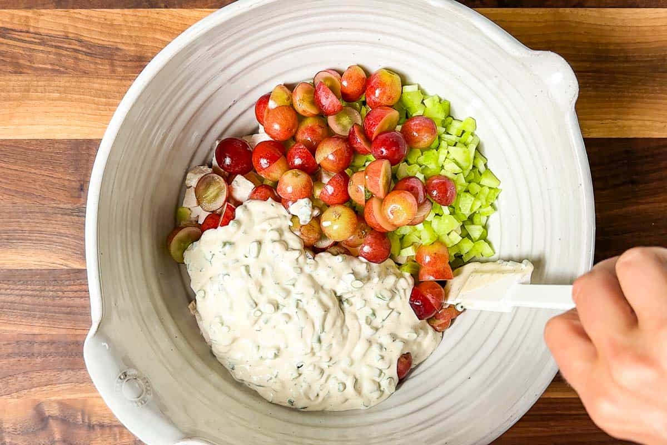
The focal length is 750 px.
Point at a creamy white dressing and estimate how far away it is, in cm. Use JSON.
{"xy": [303, 314], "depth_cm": 46.1}
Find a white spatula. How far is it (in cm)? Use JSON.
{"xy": [503, 287], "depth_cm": 44.6}
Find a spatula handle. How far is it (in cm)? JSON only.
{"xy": [543, 296], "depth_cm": 40.6}
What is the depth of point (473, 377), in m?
0.480
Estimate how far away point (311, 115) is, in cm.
49.5
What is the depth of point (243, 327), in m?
0.467
